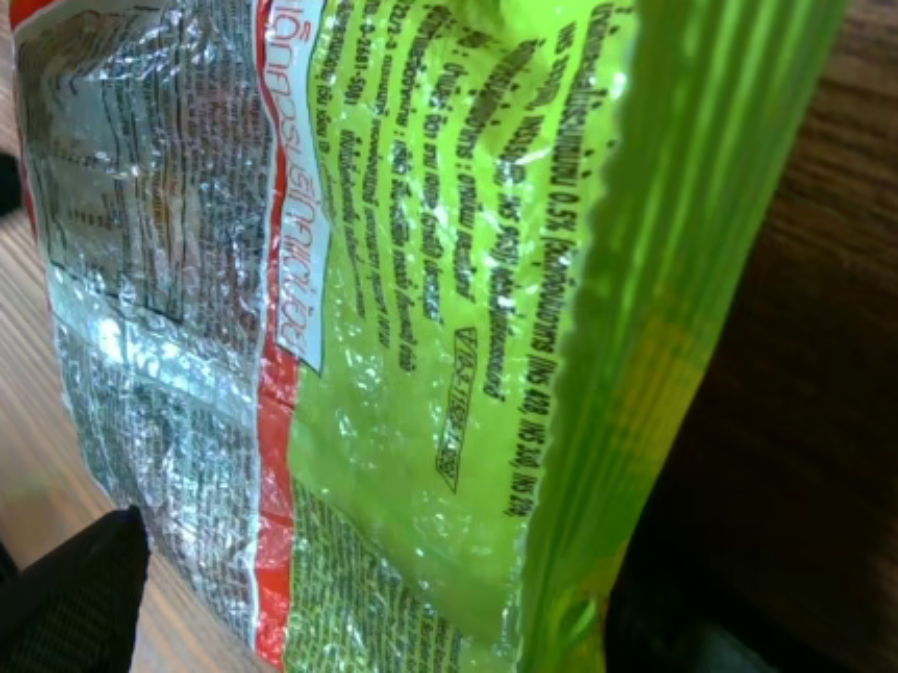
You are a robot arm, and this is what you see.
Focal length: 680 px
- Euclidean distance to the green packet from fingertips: 5 centimeters
